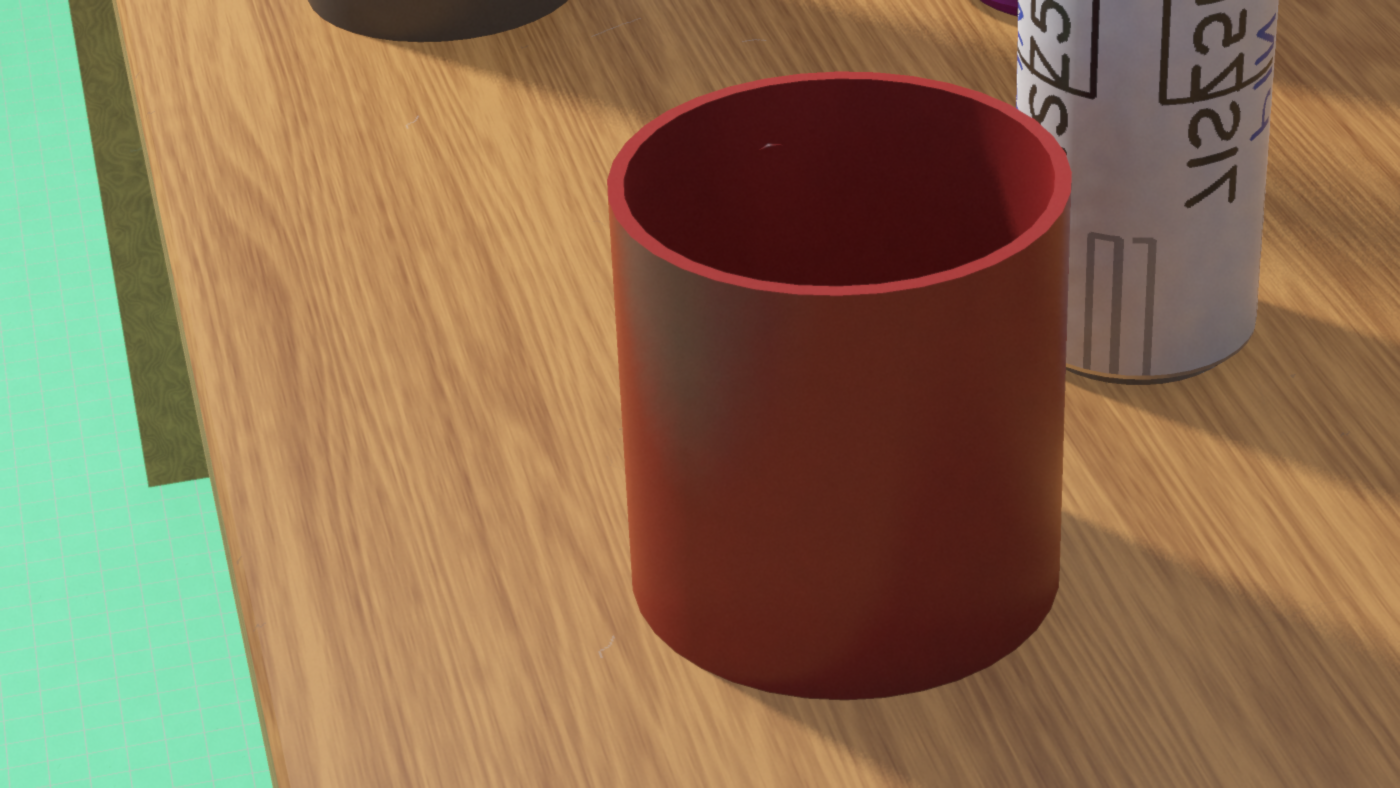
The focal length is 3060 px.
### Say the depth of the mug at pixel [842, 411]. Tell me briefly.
From the lens, the mug at pixel [842, 411] is about 53.6 centimeters away.

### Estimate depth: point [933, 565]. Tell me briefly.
Point [933, 565] is at a depth of 55.7 centimeters.

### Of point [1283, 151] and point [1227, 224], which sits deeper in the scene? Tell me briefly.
When point [1283, 151] and point [1227, 224] are compared by camera distance, the farther is point [1283, 151].

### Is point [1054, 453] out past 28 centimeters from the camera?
Yes

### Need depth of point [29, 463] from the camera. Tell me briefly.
From where the picture was taken, point [29, 463] is about 183.0 centimeters away.

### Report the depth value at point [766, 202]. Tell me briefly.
The range from the camera to point [766, 202] is 60.4 centimeters.

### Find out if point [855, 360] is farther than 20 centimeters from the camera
Yes

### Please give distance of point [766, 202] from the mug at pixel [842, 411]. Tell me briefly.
The actual distance between point [766, 202] and the mug at pixel [842, 411] is close to 8.0 centimeters.

